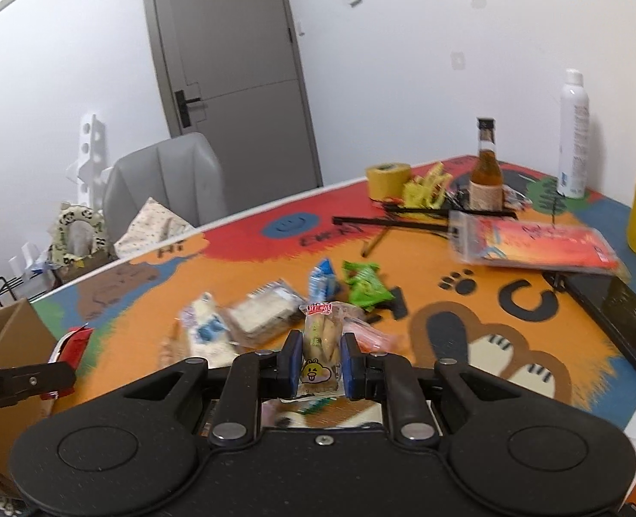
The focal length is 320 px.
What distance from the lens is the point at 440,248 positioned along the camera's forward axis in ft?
1.253

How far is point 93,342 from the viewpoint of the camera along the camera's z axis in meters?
0.332

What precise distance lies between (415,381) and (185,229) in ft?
3.540

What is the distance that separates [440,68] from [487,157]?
1.930ft

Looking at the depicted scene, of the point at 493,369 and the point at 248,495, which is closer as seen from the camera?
the point at 248,495

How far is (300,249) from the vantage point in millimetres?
444

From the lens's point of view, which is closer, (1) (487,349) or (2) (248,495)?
(2) (248,495)

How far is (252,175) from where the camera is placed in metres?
1.991

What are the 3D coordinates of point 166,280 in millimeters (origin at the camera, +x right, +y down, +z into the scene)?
(-224, 32, 439)

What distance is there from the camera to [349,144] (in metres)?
1.570

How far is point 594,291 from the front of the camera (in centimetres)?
23.6

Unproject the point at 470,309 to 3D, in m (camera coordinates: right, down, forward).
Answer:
(0.145, 0.048, 0.281)

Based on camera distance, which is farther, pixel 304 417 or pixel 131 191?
pixel 131 191

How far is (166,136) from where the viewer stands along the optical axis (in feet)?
5.535

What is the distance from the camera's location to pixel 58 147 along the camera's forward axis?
140.5 centimetres

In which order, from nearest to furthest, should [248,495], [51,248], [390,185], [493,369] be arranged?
[248,495] < [493,369] < [390,185] < [51,248]

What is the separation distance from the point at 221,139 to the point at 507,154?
162.9cm

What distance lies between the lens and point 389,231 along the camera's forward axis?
44.2 cm

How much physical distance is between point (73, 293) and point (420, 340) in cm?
57.8

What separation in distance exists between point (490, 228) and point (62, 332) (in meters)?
0.618

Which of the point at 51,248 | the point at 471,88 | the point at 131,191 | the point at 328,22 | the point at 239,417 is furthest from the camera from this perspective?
the point at 51,248

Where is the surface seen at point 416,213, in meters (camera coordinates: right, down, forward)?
(0.147, -0.067, 0.464)

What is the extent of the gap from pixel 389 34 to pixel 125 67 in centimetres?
150.8
